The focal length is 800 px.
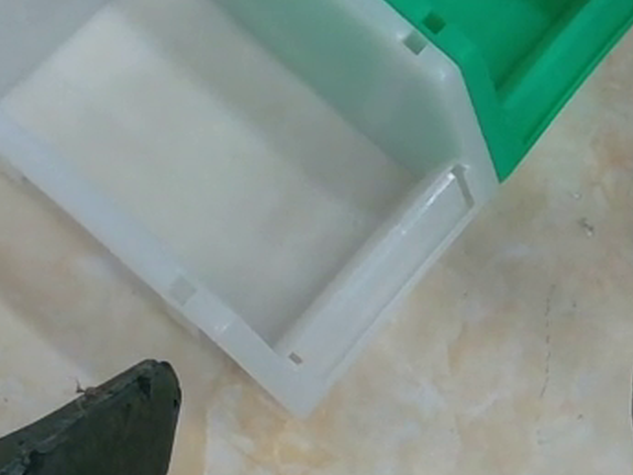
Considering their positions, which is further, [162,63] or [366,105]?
[162,63]

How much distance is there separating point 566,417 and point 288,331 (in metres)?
0.126

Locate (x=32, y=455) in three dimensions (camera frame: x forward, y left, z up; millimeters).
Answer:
(99, 34, -27)

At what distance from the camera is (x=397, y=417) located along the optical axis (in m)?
0.316

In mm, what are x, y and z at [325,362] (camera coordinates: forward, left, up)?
(281, -4, -44)

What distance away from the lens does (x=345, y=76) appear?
0.306 meters

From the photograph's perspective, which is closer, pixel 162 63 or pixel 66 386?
pixel 66 386

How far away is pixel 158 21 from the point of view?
340 mm

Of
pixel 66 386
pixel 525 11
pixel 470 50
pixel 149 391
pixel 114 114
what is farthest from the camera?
pixel 525 11

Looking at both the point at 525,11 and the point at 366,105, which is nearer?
the point at 366,105

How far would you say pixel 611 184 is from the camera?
34.7 cm

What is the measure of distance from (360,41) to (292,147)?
0.068 m

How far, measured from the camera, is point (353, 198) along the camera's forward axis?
1.086 feet

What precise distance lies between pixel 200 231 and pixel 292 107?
65 millimetres

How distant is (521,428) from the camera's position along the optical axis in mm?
320

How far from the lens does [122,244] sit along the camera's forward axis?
243 mm

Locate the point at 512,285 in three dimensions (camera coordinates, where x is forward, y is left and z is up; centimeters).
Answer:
(33.2, -8.4, -2.0)

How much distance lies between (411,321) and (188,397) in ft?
0.308

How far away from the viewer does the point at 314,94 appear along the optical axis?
33.9cm

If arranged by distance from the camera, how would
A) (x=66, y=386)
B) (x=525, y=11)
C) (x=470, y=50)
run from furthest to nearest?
(x=525, y=11) > (x=66, y=386) > (x=470, y=50)

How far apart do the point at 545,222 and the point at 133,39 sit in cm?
18.9

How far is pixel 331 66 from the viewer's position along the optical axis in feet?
1.015
